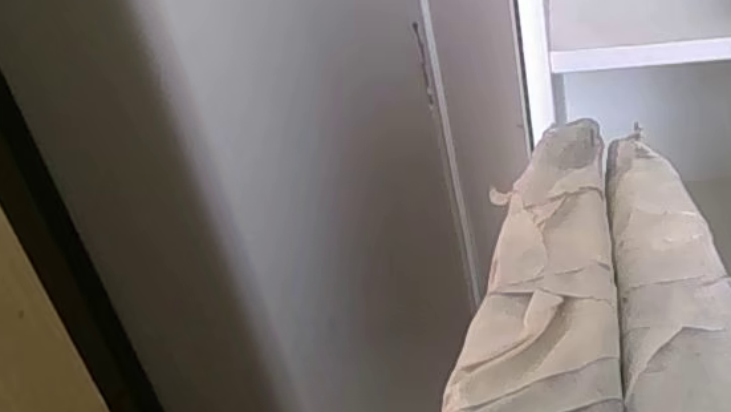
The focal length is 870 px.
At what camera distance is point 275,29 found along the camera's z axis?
421 millimetres

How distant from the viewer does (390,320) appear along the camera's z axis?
535mm

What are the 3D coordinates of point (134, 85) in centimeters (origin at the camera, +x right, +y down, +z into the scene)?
(-11.2, -6.0, 45.6)

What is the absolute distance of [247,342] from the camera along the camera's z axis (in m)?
0.567

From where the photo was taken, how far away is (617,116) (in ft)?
3.321

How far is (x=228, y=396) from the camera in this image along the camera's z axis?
0.607 metres

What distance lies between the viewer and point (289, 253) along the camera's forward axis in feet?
1.679

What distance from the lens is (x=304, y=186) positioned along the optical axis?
1.569ft

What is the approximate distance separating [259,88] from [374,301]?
15.3 centimetres

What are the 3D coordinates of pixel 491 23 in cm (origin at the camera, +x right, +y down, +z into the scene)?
(6.0, -8.6, 40.0)

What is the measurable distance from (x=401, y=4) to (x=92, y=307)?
280 millimetres

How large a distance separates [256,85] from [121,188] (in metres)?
0.109

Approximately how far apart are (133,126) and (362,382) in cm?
22.1

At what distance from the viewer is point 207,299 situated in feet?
1.796

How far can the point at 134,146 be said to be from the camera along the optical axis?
48.2 centimetres

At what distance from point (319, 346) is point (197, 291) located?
0.268 feet

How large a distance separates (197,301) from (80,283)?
66 mm

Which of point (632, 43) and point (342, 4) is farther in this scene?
point (632, 43)

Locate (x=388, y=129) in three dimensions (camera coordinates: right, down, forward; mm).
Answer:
(14, -39, 446)
